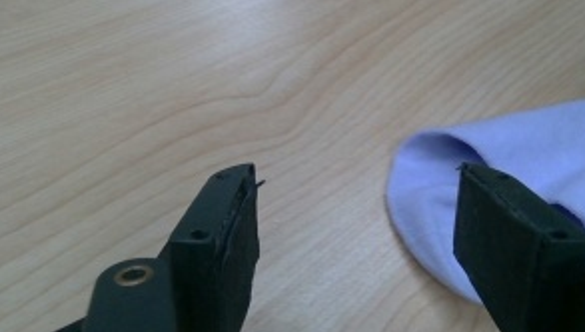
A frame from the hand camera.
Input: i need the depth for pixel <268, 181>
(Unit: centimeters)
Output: 17.3 cm.
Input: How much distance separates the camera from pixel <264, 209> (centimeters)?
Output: 16.6 cm.
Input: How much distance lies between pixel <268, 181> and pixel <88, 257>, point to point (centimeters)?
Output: 7.0 cm.
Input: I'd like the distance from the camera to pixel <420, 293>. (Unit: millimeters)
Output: 149 mm.
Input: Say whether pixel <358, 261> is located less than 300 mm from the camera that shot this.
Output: Yes.
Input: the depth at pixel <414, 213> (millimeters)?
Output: 159 mm.
